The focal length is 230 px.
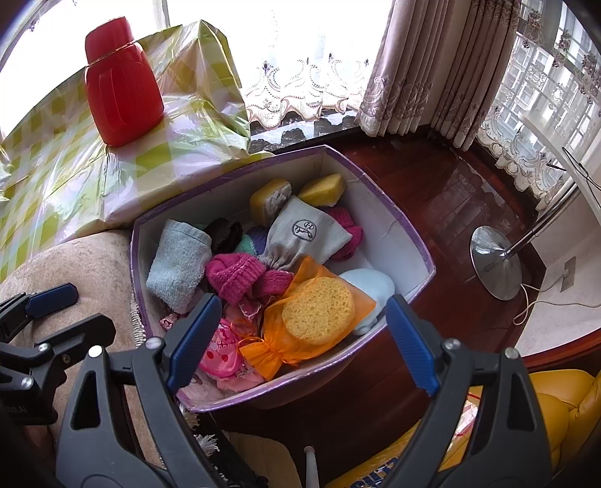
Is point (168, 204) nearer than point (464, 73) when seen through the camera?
Yes

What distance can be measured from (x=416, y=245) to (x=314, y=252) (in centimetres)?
12.6

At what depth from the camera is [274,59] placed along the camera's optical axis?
74.3cm

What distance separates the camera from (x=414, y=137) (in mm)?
1406

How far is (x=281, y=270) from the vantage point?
0.266 metres

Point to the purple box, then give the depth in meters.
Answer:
(394,240), 0.294 meters

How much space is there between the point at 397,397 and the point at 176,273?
825 millimetres

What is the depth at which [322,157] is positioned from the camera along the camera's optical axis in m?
0.338

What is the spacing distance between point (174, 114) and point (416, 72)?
1.110 m

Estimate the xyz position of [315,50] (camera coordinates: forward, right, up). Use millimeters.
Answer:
(786, 51, 813)

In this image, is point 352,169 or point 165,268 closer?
point 165,268

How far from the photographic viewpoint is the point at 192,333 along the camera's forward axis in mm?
78

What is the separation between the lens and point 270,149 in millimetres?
1066

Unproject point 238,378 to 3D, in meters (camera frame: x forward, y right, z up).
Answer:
(0.222, -0.076, -0.168)

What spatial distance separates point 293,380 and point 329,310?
0.085 metres

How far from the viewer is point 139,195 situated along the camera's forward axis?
0.227m

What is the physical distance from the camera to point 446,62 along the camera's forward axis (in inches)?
34.37

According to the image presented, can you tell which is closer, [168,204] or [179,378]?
[179,378]
